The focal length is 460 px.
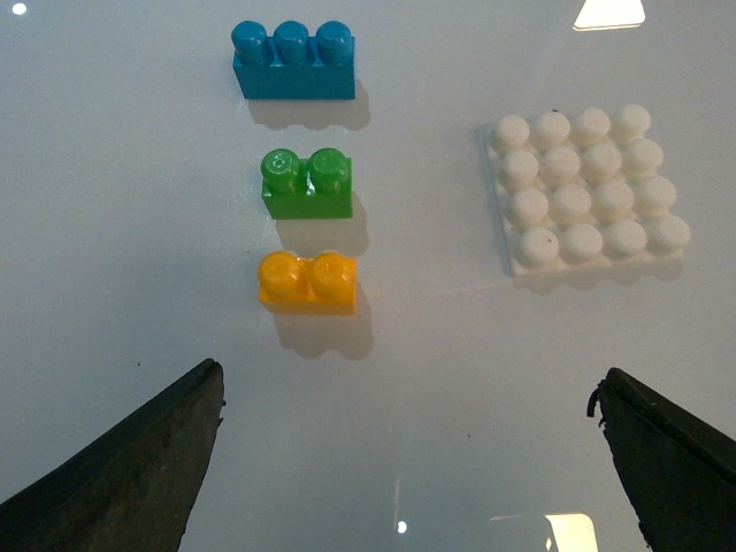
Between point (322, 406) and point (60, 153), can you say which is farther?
point (60, 153)

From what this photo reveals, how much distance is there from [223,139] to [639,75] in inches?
14.32

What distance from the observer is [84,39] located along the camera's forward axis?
41.6 centimetres

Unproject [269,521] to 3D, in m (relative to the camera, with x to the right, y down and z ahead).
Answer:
(-0.062, 0.153, 0.292)

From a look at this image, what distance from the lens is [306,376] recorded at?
1.050 feet

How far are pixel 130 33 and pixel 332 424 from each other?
393 mm

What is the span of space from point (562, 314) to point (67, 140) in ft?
1.384

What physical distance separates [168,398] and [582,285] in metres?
0.321

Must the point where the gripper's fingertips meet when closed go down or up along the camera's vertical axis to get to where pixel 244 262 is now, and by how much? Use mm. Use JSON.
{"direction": "up", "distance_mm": 36}

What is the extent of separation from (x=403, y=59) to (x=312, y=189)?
0.174 metres

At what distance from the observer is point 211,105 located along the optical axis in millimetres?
390

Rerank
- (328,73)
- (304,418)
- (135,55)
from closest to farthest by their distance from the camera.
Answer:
(304,418)
(328,73)
(135,55)

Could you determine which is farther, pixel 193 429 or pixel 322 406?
pixel 322 406

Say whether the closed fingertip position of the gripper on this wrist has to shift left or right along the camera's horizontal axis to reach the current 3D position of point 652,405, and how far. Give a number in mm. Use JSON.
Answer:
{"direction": "right", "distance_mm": 44}

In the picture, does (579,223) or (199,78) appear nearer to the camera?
(579,223)

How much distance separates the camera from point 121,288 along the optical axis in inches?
13.39

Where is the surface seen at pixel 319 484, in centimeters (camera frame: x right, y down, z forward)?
(-3.1, 13.2, 29.9)

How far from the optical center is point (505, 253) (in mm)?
347

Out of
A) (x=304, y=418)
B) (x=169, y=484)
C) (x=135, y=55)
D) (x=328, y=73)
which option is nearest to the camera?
(x=169, y=484)

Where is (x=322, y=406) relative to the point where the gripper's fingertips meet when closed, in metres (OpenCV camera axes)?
(-0.039, 0.063, 0.212)

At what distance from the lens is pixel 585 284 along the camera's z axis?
0.338 meters

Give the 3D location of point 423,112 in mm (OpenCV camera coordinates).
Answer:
(48, -144, 386)

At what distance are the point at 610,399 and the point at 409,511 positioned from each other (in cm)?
23.3

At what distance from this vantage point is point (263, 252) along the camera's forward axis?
1.141ft

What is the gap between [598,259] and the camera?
330mm

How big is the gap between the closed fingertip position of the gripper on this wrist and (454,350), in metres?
0.231

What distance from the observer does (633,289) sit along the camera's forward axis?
0.337m
